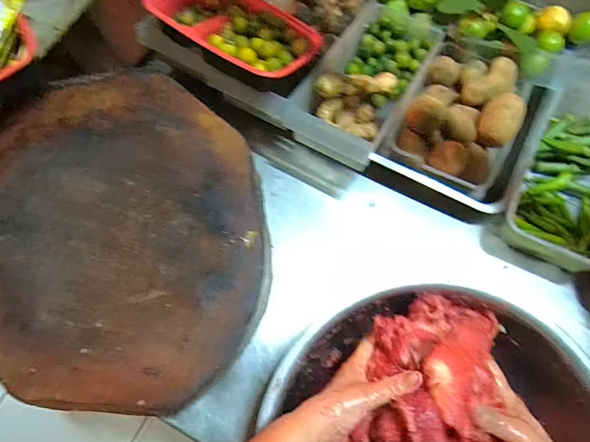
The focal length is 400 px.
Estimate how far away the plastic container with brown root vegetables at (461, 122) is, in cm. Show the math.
Opposite edges: (506, 56), (439, 184)
Actual size ≈ 21.9 cm
Size in pixels = √((506 − 439)² + (184 − 56)²) = 144 px
Distance from the camera = focal length × actual size / size in pixels = 400 × 21.9 / 144 = 60.8 cm
